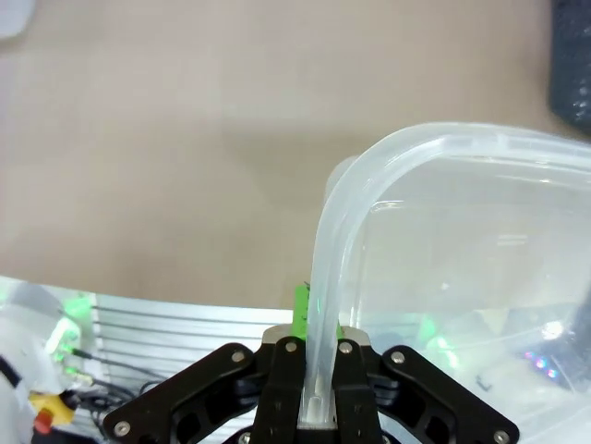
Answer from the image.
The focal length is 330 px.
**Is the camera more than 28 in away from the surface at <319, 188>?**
No.

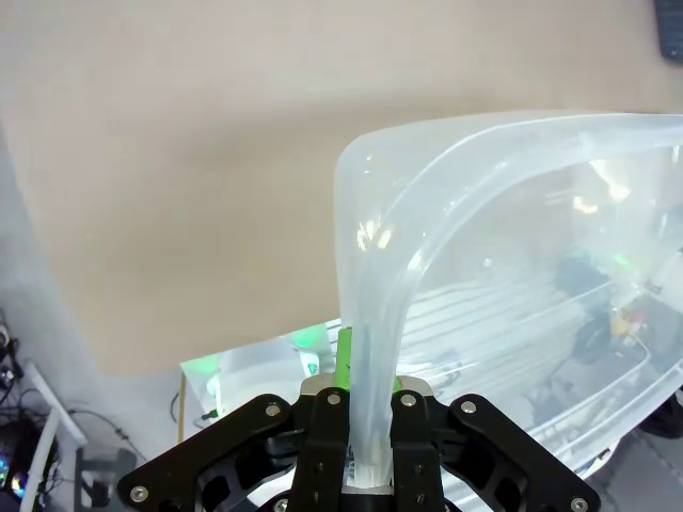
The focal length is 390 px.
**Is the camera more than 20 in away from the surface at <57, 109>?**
No.

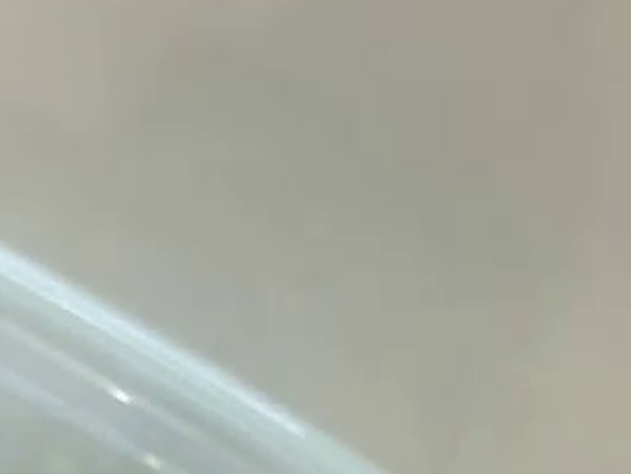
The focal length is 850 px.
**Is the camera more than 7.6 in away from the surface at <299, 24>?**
Yes.

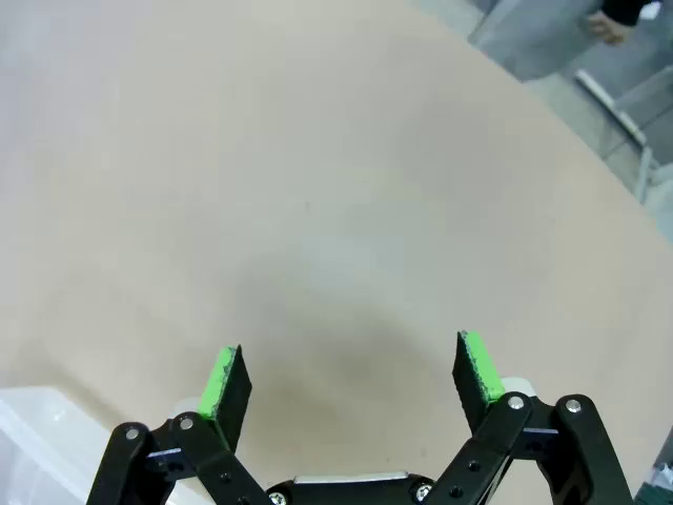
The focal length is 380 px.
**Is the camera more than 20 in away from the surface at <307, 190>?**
No.

